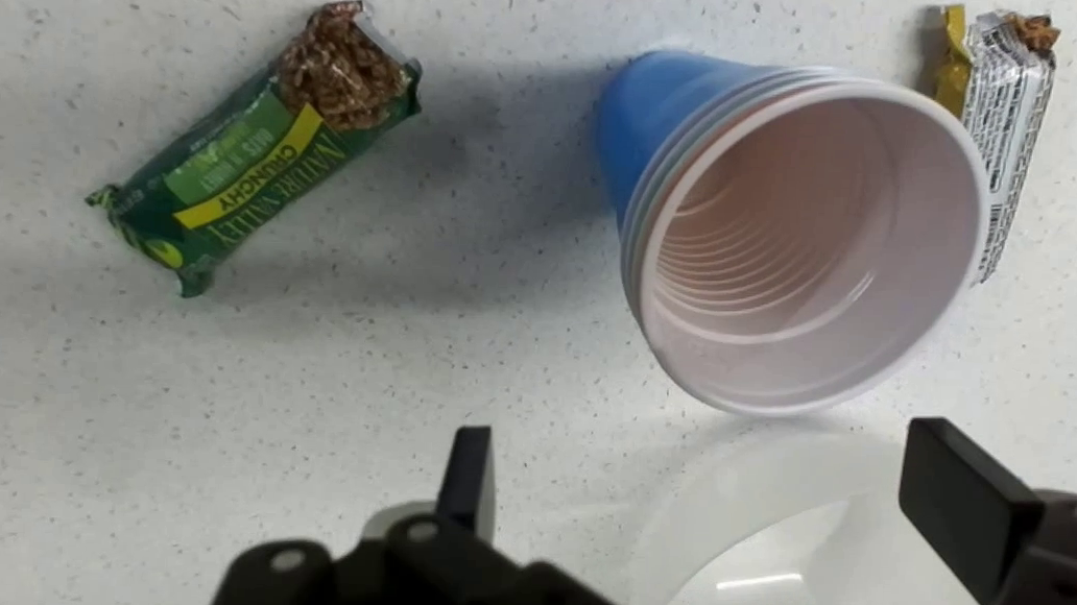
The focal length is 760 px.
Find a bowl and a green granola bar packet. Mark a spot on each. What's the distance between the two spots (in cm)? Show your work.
Bowl: pixel (716, 542), depth ~ 35.0 cm
Green granola bar packet: pixel (245, 167), depth ~ 26.9 cm
Offset across the image ~ 23.6 cm
Depth offset = 35.0 - 26.9 = 8.1 cm
Distance = sqrt(offset across the image**2 + depth offset**2) = sqrt(23.6**2 + 8.1**2) = 25.0 cm
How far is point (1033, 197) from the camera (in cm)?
35.1
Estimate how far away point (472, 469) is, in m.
0.136
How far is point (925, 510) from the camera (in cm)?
15.4
